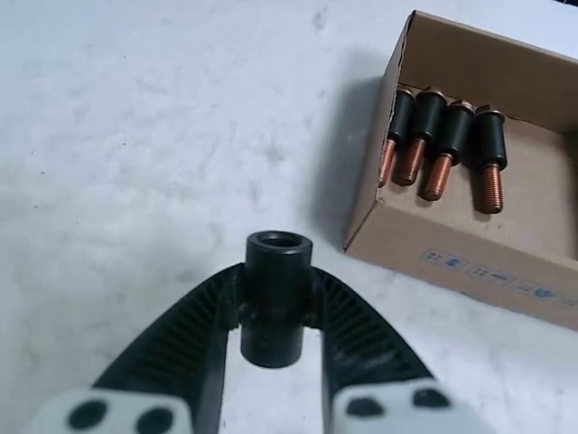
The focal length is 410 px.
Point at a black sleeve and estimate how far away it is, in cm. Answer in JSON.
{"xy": [277, 294], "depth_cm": 12.3}
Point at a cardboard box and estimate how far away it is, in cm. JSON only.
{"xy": [470, 249], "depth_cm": 17.7}
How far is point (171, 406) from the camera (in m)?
0.075
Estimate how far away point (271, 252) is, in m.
0.121
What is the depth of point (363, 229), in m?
0.188
